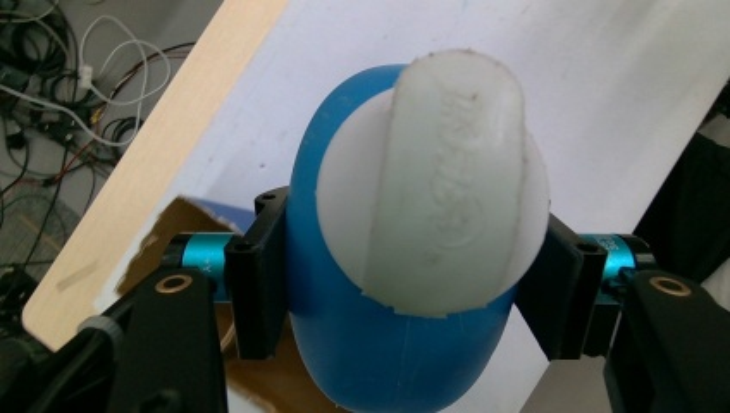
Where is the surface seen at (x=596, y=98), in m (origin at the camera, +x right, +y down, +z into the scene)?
(0.272, -0.127, 0.436)

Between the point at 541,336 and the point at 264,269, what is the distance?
6.7 centimetres

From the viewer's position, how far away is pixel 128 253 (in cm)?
48.7

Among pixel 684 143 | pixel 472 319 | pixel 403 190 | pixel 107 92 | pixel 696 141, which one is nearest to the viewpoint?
pixel 403 190

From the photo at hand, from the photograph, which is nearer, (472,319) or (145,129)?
(472,319)

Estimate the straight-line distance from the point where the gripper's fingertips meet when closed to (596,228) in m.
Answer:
0.401

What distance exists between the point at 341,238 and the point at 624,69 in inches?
20.01

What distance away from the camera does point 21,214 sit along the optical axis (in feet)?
4.166

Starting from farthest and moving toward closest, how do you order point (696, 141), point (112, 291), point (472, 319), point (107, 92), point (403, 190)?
point (107, 92)
point (696, 141)
point (112, 291)
point (472, 319)
point (403, 190)

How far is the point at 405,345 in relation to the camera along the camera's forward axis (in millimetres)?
81

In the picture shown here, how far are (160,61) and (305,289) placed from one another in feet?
4.724

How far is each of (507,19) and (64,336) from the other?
2.311 ft

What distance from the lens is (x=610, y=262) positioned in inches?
3.14

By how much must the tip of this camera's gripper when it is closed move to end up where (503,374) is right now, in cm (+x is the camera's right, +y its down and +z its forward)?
(14.8, 18.4, 31.1)

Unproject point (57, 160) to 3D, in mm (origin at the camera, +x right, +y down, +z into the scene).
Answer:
(-1055, -157, 1270)

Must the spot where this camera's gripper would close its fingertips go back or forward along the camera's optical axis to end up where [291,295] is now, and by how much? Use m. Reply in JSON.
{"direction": "back", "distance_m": 0.022}

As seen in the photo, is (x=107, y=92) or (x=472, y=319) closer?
(x=472, y=319)

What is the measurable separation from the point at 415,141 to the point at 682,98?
1.721 feet

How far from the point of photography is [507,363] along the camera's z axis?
0.424m

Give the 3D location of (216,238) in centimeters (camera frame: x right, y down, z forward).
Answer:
(-3.4, 0.7, 8.5)

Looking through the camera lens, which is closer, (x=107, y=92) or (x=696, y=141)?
(x=696, y=141)

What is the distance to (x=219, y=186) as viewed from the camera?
46.9cm

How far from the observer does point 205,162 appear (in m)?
0.473

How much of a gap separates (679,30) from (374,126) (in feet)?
1.809

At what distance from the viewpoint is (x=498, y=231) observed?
63 millimetres

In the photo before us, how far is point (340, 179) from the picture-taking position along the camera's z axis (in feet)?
0.232

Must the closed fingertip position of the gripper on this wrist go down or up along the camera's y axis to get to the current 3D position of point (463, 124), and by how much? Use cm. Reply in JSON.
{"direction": "up", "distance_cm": 2.1}
